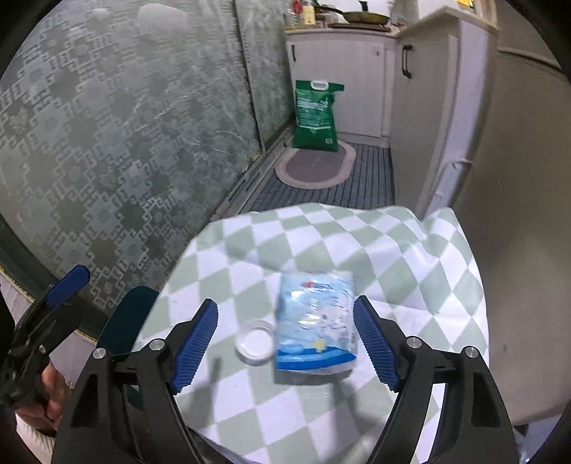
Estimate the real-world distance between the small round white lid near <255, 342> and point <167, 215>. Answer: ~0.500 m
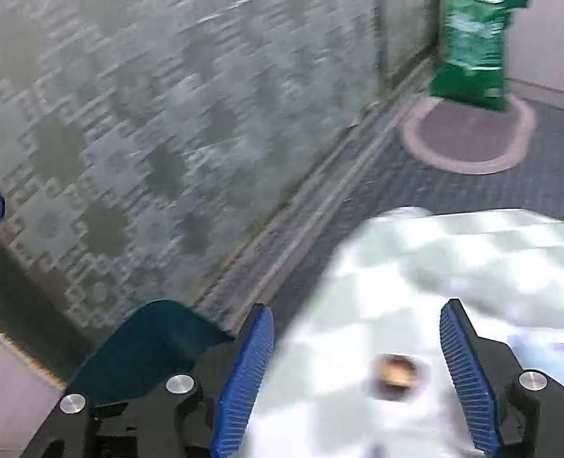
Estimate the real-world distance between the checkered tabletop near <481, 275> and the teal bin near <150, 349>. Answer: ~0.414 m
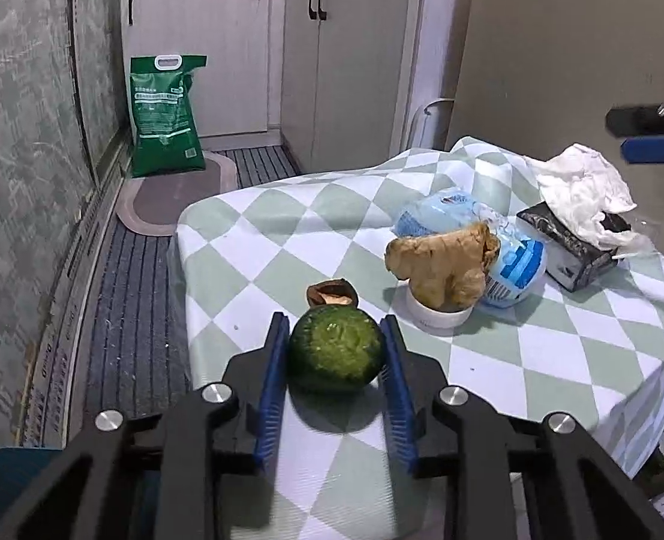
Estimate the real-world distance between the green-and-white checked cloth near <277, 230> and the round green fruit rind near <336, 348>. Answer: ~0.097 m
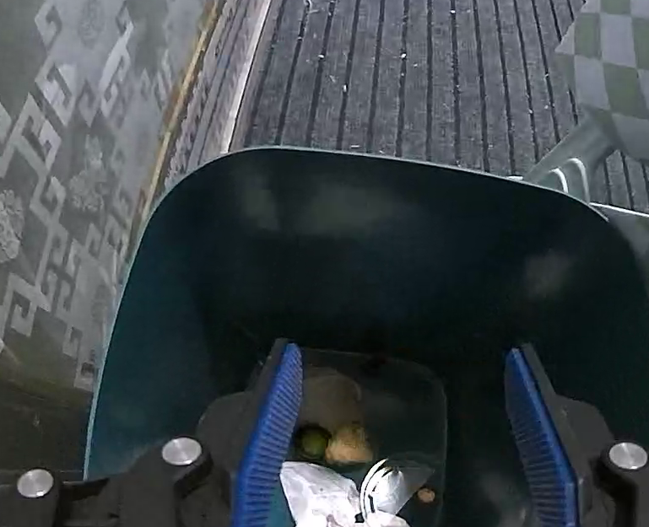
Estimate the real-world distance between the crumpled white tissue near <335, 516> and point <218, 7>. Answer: ~0.462 m
